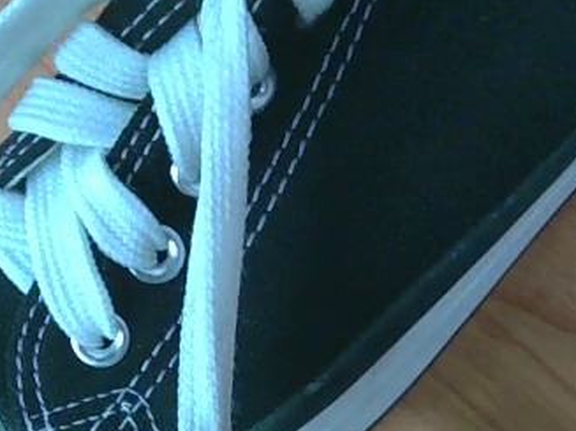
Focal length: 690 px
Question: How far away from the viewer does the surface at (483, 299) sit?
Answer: About 4.8 inches.

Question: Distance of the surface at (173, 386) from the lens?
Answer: About 4.4 inches.

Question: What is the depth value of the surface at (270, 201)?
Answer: About 4.6 inches.

